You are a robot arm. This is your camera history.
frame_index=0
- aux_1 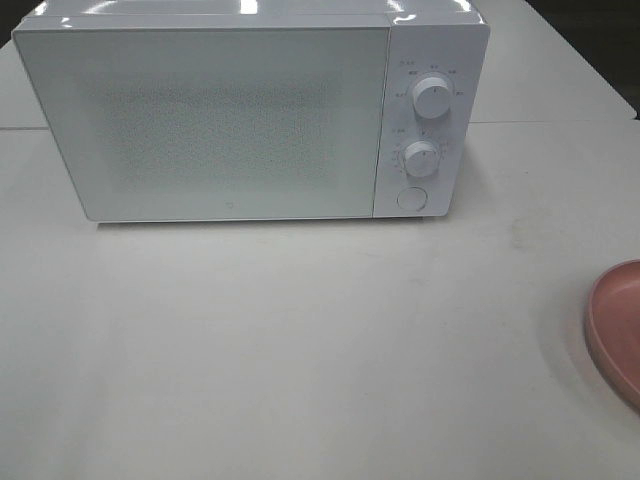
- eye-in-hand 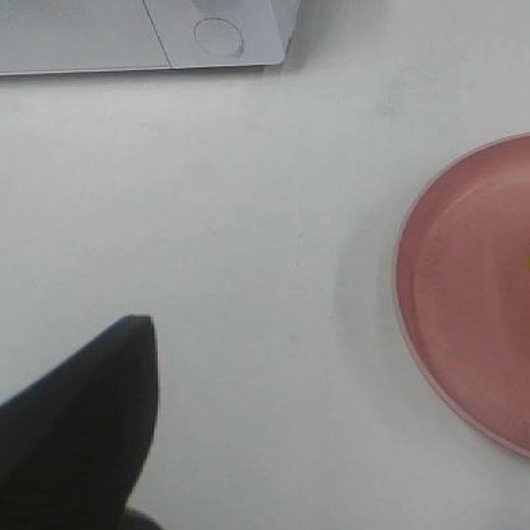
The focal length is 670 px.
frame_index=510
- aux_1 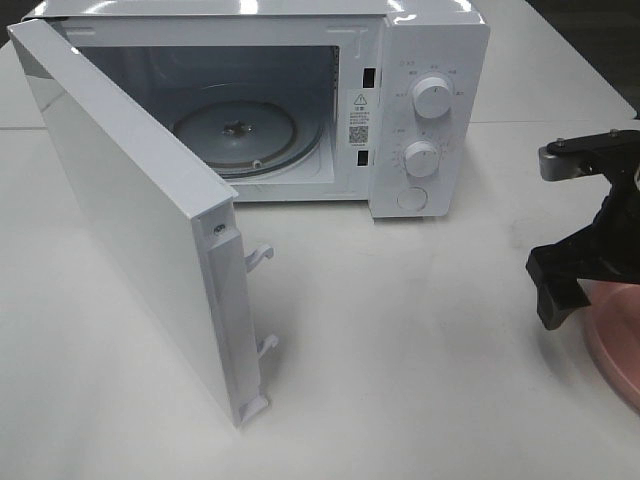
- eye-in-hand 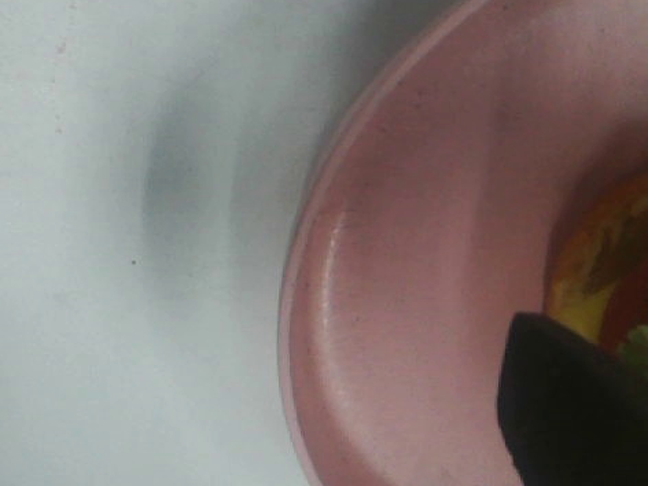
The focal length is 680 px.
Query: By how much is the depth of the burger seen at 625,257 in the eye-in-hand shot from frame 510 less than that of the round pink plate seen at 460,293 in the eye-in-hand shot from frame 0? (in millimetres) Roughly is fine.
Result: 224 millimeters
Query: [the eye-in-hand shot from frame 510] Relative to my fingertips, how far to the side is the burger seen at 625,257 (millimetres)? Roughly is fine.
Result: 97 millimeters right
